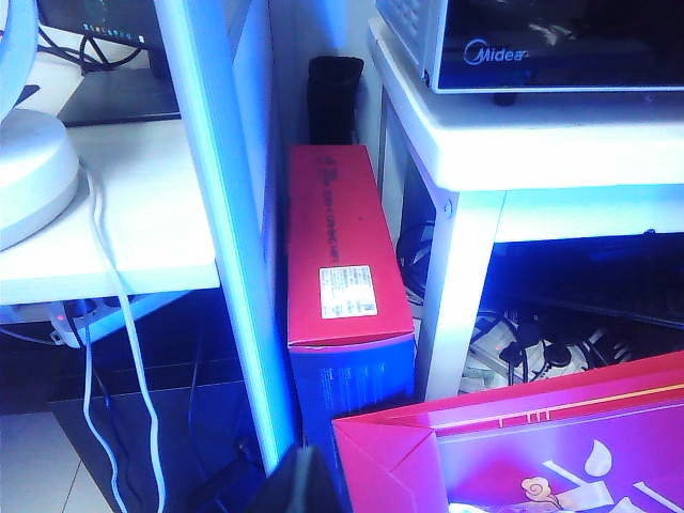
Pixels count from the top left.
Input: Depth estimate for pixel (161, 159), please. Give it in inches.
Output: 16.9 in
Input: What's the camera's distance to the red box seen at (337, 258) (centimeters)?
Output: 48.5 cm
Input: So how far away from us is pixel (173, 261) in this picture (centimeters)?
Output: 31.6 cm
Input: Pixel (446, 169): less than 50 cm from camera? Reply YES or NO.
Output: YES
